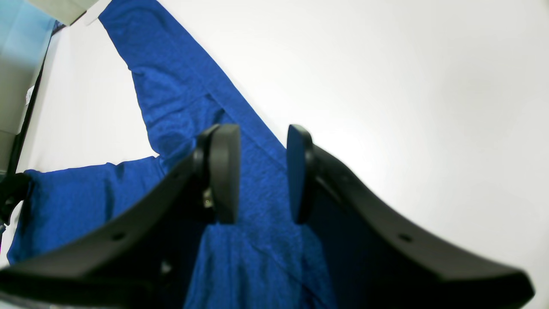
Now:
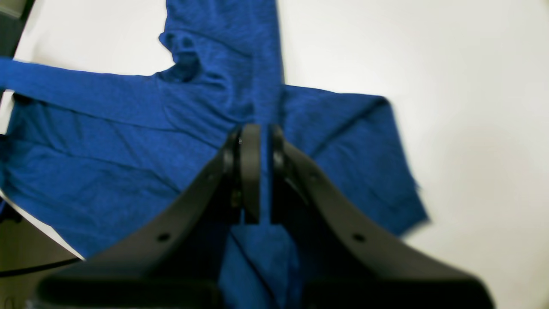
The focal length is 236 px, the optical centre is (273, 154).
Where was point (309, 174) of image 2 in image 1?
on the gripper
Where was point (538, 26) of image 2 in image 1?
[471, 152]
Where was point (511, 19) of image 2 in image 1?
[445, 149]
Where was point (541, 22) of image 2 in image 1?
[472, 148]
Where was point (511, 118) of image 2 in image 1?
[484, 245]
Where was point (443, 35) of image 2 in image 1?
[393, 169]
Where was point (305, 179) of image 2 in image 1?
on the gripper
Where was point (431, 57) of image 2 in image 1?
[389, 191]
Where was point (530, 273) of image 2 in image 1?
out of view
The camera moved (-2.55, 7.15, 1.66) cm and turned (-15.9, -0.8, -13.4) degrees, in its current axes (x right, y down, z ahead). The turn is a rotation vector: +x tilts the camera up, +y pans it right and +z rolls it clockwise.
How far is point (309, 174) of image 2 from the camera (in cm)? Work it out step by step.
In image 1: it moves with the camera, so can't triangulate
Estimated depth ~ 8.6 cm
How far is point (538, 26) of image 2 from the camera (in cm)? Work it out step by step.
In image 1: (471, 152)
Lens distortion: too large to triangulate
Estimated depth ~ 15.2 cm
